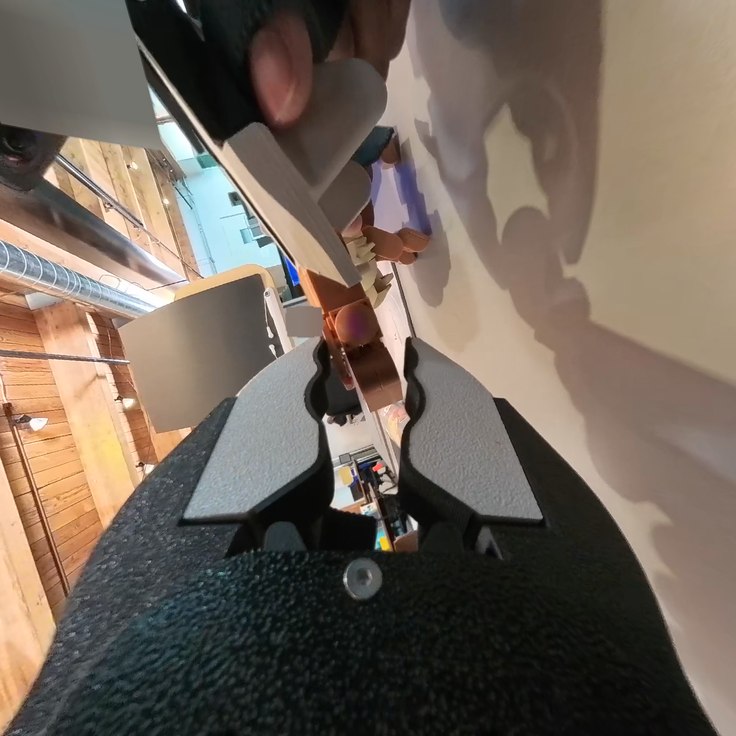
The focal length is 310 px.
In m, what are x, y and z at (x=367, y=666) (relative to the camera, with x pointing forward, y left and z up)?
(0.040, 0.000, -0.039)

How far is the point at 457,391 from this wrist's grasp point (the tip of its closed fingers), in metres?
0.059

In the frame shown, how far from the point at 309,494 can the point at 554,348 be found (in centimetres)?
12.5

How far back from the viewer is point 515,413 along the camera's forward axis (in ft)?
0.286

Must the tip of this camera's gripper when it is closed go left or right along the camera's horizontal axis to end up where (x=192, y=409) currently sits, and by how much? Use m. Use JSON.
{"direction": "left", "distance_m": 0.422}

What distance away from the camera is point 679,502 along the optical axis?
0.344 feet

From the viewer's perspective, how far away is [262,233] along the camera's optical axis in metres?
2.906

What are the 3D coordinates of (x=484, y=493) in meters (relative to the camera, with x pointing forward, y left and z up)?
(0.066, -0.025, -0.027)

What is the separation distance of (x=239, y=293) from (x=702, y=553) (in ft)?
2.375

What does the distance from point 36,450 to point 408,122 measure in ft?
12.677

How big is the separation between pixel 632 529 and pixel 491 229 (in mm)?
146

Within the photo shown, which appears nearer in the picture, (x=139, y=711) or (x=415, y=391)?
(x=139, y=711)

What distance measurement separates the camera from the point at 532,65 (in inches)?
4.27

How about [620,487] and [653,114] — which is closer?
[653,114]

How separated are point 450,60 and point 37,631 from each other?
327.9 cm

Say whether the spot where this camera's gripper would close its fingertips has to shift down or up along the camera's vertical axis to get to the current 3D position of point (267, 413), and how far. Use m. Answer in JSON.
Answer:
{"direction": "down", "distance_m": 0.024}

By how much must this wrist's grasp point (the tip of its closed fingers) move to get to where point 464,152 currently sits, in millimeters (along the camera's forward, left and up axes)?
(14, -50, 98)

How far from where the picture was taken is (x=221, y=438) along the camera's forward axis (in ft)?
0.256

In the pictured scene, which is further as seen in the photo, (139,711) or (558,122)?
(558,122)

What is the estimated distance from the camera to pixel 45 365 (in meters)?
3.029

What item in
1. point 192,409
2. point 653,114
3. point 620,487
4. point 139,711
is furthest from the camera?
point 192,409

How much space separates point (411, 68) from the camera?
181 millimetres

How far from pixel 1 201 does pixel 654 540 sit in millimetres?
3723

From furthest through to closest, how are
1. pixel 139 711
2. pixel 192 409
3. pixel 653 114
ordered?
1. pixel 192 409
2. pixel 653 114
3. pixel 139 711

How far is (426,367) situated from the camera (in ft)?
0.346

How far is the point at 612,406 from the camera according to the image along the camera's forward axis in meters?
0.119

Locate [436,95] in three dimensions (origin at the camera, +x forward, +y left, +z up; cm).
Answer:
(16.4, -3.6, 14.5)
